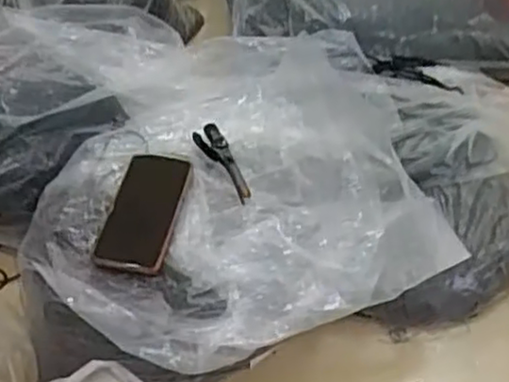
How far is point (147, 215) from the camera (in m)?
0.789
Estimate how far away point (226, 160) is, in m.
0.848
